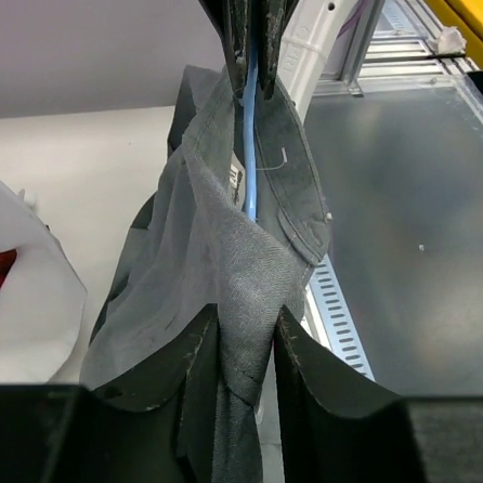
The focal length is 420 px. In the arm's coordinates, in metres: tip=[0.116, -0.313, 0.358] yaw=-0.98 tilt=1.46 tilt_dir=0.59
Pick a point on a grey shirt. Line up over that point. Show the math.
Grey shirt: at (226, 238)
Going straight down, the gripper lands at: (244, 315)
Gap right in the picture ≈ -0.007 m
Gap up in the picture ≈ 0.017 m
Picture right, in the arm's axes = (cos(yaw), sin(yaw)) = (cos(-0.98), sin(-0.98)) = (0.557, -0.830)
Picture up, in the arm's axes = (-sin(yaw), cos(yaw)) = (0.830, 0.557)
Move = gap right × picture right + gap up × picture up = -0.007 × (0.557, -0.830) + 0.017 × (0.830, 0.557) = (0.010, 0.015) m
Target = tip + move = (0.116, -0.313) + (0.010, 0.015) = (0.126, -0.298) m
Distance to move = √(0.010² + 0.015²) = 0.018 m
Lined up before the move (within 0.02 m)? 0.018 < 0.02, so yes
